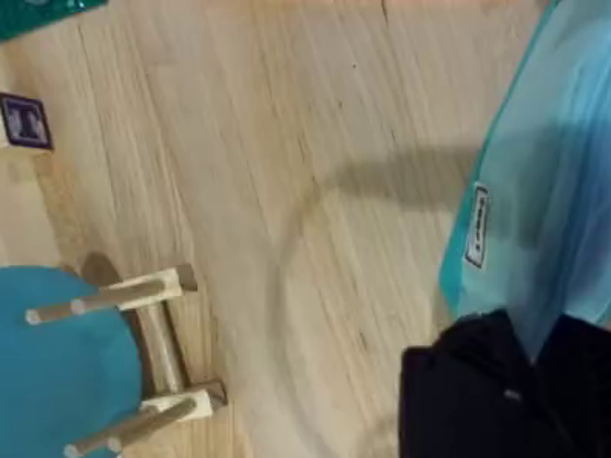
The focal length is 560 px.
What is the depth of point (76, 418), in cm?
28.1
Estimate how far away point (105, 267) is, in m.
0.330
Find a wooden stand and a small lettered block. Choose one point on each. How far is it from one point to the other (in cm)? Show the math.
Wooden stand: at (168, 349), depth ≈ 31.8 cm
Small lettered block: at (20, 119), depth ≈ 30.9 cm
Difference in the image plane ≈ 15.0 cm
Depth difference = 31.8 - 30.9 = 0.9 cm
Total distance = √(difference in the image plane² + depth difference²) = √(15.0² + 0.9²) = 15.0 cm
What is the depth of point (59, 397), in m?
0.276
